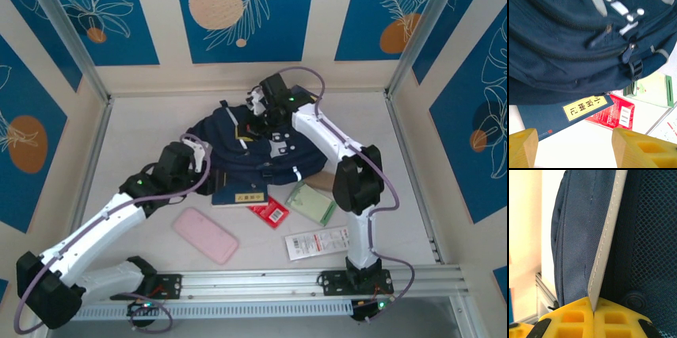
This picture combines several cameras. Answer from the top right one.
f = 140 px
How far should I advance the hand so its fingertips are level with the navy notebook near (565, 114), in mm?
148
Would the tool's pointing direction hit within 51 mm of the navy notebook near (565, 114)? Yes or no?
no
What depth would a depth sensor at the camera report for the bag near (548, 45), in mm?
134
